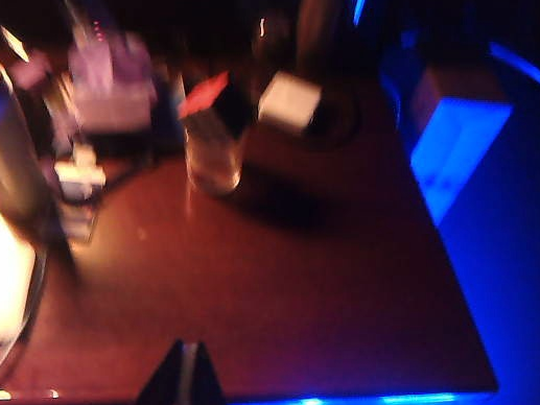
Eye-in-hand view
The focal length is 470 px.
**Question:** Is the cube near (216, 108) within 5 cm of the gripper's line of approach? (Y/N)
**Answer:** N.

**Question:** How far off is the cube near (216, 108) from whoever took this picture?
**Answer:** About 53.3 cm.

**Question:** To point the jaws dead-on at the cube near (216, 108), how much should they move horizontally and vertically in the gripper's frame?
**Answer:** 1.5 cm left / 12.8 cm down.

